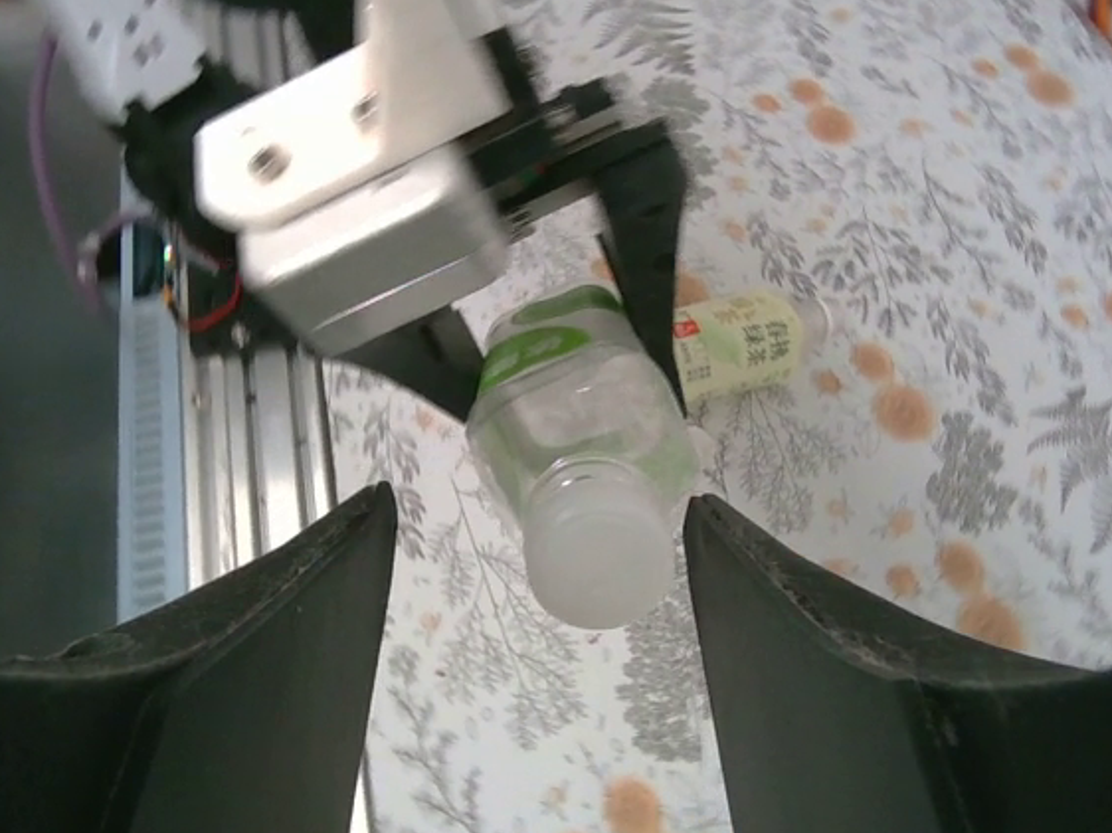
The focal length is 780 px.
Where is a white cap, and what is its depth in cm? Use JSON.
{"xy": [598, 549], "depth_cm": 16.7}
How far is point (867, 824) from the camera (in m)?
0.068
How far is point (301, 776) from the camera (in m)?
0.093
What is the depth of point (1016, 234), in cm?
59.4
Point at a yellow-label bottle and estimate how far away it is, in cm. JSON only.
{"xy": [739, 343], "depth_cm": 48.3}
